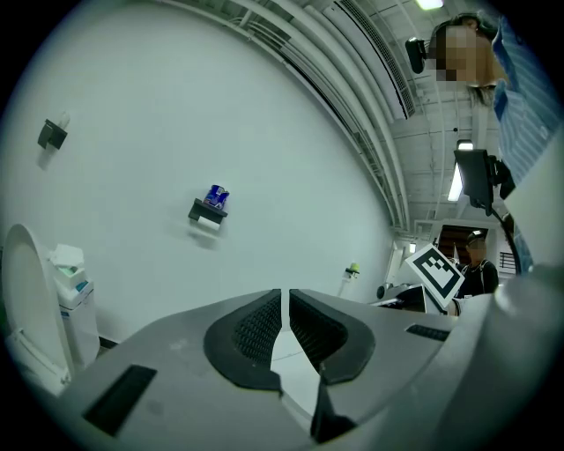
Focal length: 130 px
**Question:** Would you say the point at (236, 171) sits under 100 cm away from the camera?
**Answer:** Yes.

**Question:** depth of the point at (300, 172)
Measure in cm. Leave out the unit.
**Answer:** 101.4

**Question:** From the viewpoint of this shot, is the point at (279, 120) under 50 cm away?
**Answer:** No.

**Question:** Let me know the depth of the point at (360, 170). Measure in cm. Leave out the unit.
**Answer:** 173.1

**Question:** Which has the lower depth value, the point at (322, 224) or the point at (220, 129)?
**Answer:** point at (220, 129)

